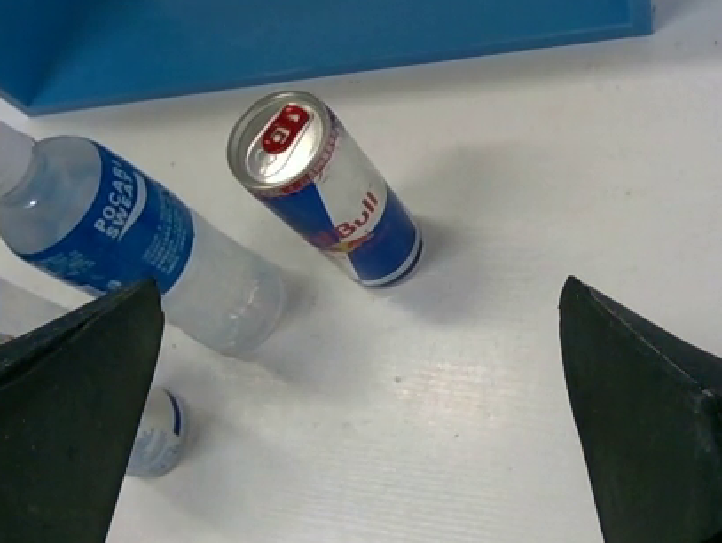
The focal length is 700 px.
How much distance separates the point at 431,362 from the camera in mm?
384

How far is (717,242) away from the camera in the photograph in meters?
0.35

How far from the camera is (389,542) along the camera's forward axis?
14.18 inches

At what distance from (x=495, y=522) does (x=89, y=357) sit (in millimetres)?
273

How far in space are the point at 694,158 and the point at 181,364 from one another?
0.33 metres

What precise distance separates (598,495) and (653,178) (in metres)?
0.29

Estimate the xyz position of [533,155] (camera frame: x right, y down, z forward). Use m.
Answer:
(0.101, -0.068, 0.403)

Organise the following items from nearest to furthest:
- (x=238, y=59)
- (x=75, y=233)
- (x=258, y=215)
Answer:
(x=75, y=233) < (x=258, y=215) < (x=238, y=59)

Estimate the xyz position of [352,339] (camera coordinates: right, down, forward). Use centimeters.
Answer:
(-0.5, 3.9, 40.8)

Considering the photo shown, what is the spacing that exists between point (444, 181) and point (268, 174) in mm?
148

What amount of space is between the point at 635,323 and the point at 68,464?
0.09m

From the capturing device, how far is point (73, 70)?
1.931ft

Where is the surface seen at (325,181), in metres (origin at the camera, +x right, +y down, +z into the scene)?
(-0.016, -0.040, 0.308)

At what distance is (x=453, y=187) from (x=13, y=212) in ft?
0.78

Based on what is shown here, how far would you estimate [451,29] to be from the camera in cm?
44.9

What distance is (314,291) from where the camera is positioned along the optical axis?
1.406 ft

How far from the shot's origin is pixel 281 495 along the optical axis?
1.286ft

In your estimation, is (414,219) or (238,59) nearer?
(414,219)

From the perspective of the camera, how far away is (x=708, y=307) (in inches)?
13.28

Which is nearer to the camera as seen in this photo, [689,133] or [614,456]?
[614,456]

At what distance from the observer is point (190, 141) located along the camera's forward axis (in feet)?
1.69

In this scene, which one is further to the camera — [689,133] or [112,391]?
[689,133]

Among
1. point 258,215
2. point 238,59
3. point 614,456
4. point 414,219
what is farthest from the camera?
point 238,59
